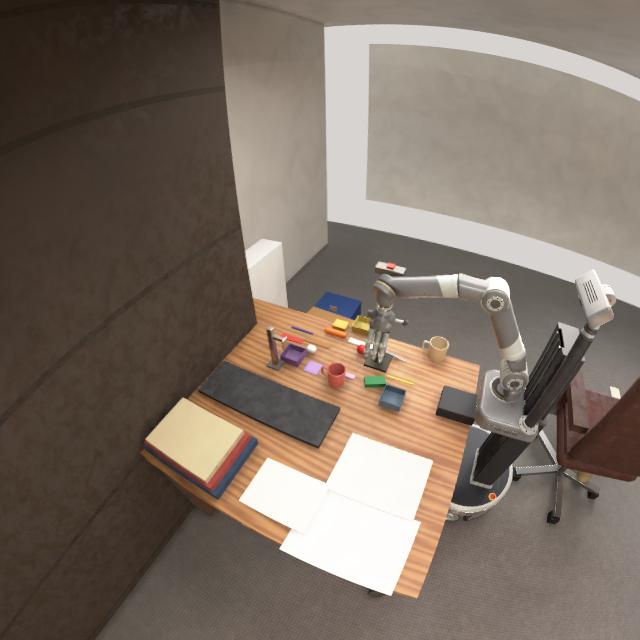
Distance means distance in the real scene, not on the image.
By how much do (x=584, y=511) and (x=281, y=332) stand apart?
2391mm

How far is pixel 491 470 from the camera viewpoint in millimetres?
1424

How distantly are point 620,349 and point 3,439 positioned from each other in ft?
15.49

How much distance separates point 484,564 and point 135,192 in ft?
8.02

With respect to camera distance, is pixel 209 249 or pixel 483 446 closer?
pixel 209 249

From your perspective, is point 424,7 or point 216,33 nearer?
point 216,33

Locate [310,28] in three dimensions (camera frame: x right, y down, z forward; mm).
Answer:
(-94, -2887, 2374)

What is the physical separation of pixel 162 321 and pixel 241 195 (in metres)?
1.60

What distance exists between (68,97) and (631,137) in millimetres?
6100

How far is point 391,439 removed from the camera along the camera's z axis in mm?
1302

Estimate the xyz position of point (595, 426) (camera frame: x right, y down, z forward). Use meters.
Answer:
(1.251, 0.484, 1.078)

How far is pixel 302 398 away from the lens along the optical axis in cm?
145.6

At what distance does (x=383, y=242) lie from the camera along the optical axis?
4.30 m

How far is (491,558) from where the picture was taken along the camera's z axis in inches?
54.60

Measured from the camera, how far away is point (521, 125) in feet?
12.01

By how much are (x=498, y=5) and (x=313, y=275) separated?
319.0 centimetres

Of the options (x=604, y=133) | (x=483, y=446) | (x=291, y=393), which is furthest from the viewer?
(x=604, y=133)

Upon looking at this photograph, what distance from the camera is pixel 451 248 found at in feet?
13.75

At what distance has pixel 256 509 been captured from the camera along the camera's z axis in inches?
42.03

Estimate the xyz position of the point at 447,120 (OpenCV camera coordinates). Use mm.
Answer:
(1957, -3062, 4171)

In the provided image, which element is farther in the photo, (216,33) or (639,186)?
(639,186)

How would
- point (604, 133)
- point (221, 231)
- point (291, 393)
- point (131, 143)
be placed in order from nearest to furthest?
point (131, 143) < point (221, 231) < point (291, 393) < point (604, 133)

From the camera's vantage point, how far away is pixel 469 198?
4.77 meters
